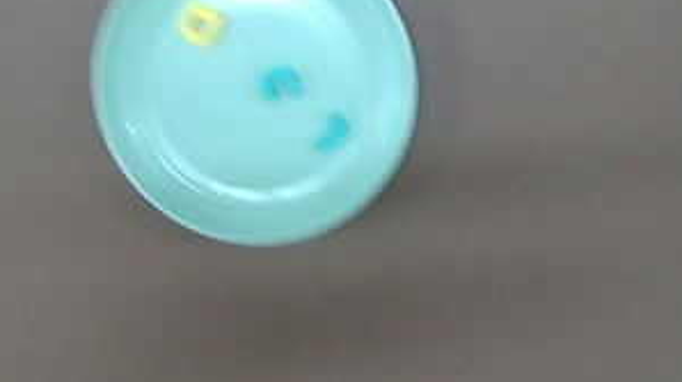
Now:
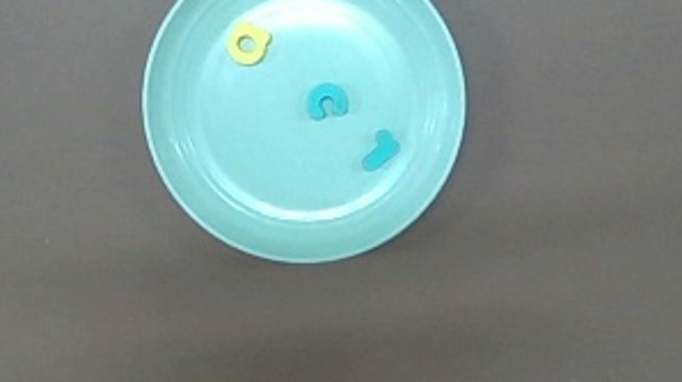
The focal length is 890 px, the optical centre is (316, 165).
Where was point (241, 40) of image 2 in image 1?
[193, 21]
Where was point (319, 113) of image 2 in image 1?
[272, 94]
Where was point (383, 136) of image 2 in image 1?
[335, 118]
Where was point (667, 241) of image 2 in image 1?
[617, 226]
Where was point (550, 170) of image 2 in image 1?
[502, 154]
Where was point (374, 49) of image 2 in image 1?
[326, 31]
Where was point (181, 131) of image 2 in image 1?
[134, 111]
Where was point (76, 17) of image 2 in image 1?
out of view
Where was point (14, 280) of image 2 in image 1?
out of view
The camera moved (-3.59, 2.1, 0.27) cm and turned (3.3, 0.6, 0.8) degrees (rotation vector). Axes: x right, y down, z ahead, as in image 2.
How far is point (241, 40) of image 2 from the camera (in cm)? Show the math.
In image 1: (193, 21)
Lens distortion: small
Corrected for the turn = (193, 21) rotated by (-3.3, -0.6, -0.8) degrees = (183, 75)
Disparity in x = 183 − 241 = -58 px
Pixels from centre = 183 − 316 = -133 px
Depth = (focal length × move right − pixels from centre × move ahead) ÷ disparity = (890 × (-3.59) − (-133) × 0.27) ÷ (-58) = (-3195.1 − (-35.91)) ÷ (-58) = -3159.19 ÷ (-58) = 54.5 cm
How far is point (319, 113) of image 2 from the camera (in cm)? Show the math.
In image 1: (272, 94)
Lens distortion: small
Corrected for the turn = (272, 94) rotated by (-3.3, -0.6, -0.8) degrees = (262, 146)
Disparity in x = 262 − 319 = -57 px
Pixels from centre = 262 − 316 = -54 px
Depth = (focal length × move right − pixels from centre × move ahead) ÷ disparity = (890 × (-3.59) − (-54) × 0.27) ÷ (-57) = (-3195.1 − (-14.58)) ÷ (-57) = -3180.52 ÷ (-57) = 55.8 cm
